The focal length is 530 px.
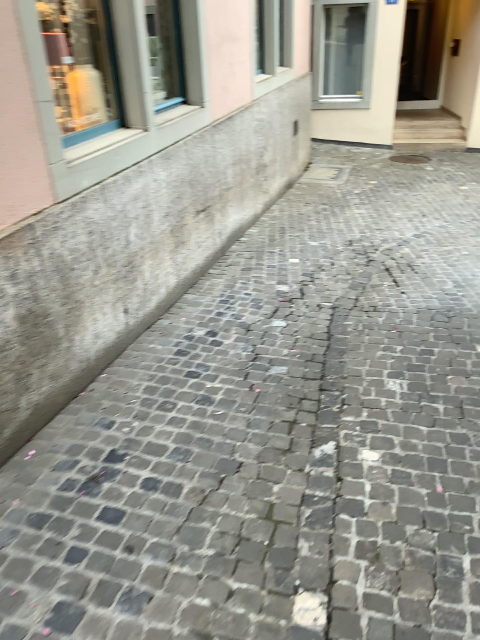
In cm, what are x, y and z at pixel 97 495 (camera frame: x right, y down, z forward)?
(-56, 72, 209)

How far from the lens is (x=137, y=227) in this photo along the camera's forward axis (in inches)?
128

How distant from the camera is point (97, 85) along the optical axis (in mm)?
3193

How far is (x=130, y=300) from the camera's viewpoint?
128 inches

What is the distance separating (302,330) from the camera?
3.52 metres

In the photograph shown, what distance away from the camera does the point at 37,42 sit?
2.26 m

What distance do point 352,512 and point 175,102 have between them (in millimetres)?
3395

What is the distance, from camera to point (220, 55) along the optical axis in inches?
167

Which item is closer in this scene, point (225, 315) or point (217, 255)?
point (225, 315)

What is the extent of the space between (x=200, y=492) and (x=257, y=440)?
0.42 meters

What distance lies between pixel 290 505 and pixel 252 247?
3.20 m

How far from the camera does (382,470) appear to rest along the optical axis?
2242mm

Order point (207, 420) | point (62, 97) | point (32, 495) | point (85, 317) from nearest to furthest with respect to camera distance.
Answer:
point (32, 495), point (207, 420), point (85, 317), point (62, 97)

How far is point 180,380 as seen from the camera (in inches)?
115

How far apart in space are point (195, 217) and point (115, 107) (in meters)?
1.13

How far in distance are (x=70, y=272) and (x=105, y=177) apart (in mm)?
611

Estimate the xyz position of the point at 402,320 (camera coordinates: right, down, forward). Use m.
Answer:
(1.13, 0.05, 3.64)

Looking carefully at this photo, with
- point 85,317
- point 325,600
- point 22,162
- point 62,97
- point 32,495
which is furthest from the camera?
point 62,97

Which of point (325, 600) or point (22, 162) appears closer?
point (325, 600)

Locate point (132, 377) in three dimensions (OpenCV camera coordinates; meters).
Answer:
(-0.59, 0.36, 2.93)

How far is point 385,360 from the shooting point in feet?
10.3

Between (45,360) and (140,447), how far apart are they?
23.9 inches

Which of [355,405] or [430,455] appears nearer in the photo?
[430,455]
